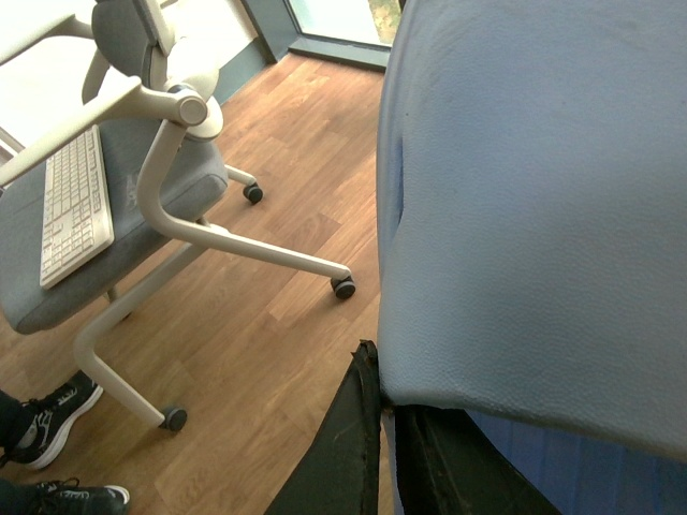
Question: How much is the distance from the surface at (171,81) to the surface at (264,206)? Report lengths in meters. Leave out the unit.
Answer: 0.653

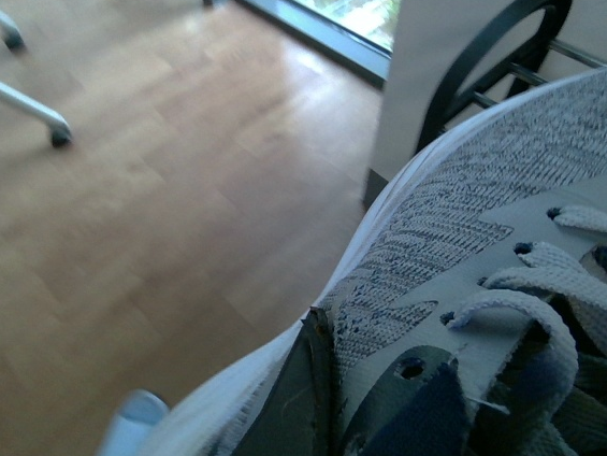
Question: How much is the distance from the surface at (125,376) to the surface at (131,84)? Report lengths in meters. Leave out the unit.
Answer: 0.809

